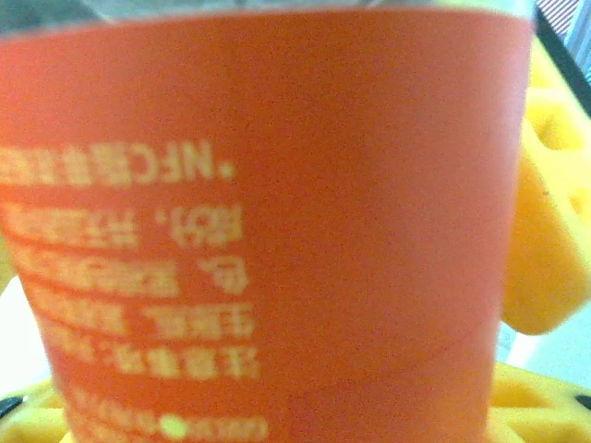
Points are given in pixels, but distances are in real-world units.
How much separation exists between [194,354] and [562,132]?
70mm

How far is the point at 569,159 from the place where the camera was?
5.6 cm

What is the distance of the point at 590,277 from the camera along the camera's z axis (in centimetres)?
4.9

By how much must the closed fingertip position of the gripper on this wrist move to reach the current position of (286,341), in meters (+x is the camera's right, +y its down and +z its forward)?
(-0.002, -0.020, -0.047)

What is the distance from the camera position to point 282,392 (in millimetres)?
47

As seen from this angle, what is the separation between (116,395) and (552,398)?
0.07 metres

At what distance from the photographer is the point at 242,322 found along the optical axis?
0.05 meters

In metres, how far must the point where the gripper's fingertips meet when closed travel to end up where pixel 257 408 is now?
0.05

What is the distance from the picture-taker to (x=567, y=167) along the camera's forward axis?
0.181 feet

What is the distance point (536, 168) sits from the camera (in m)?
0.05

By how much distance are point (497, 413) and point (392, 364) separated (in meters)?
0.02

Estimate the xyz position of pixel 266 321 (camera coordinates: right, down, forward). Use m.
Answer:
(-0.003, 0.012, 0.046)

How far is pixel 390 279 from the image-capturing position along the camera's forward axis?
0.05 metres

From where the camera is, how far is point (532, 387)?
65 mm

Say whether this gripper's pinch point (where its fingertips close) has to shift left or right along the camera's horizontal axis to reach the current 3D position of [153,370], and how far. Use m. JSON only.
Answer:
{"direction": "left", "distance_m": 0.022}

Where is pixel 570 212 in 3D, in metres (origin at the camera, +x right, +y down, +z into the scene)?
(0.039, -0.001, 0.051)

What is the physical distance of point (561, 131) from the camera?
2.45 inches

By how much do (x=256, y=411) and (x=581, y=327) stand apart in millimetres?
288

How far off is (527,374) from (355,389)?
0.04 meters

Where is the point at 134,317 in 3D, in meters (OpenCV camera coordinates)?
(-0.023, 0.014, 0.053)

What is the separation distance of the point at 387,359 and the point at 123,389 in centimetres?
4.0
